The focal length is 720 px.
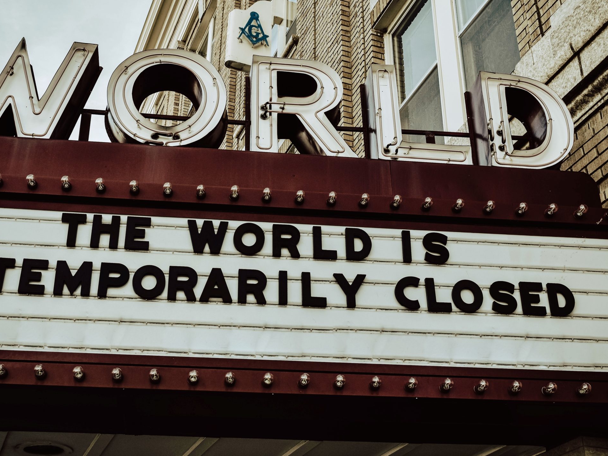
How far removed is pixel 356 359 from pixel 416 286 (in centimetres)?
69

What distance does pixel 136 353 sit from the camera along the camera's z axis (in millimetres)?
4291

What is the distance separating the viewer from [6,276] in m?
4.44

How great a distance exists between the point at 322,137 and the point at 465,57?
3.46 m

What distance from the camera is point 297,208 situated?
493 centimetres

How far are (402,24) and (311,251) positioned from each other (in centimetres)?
599

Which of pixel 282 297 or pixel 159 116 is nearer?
pixel 282 297

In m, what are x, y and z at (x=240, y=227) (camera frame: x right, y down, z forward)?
(-0.43, 0.00, 4.83)

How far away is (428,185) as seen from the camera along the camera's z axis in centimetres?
536

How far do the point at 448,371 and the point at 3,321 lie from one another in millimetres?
2722

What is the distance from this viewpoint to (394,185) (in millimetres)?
5348

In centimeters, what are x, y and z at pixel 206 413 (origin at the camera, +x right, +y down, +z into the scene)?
(-61, 115, 444)

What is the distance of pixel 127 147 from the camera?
5.22 meters

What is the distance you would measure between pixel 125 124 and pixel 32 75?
33.8 inches

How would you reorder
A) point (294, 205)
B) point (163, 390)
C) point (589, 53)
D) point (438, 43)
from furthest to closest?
point (438, 43)
point (589, 53)
point (294, 205)
point (163, 390)

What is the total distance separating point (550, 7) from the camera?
6.63 metres

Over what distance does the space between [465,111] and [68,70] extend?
4.31 metres

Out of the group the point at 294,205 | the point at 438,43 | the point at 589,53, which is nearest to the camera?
the point at 294,205

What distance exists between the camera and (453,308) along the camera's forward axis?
471 cm

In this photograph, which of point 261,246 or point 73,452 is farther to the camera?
point 73,452

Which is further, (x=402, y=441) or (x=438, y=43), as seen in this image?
(x=438, y=43)

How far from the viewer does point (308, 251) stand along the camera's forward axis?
4826mm

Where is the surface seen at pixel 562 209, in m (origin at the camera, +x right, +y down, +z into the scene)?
(1.83, -0.13, 5.11)
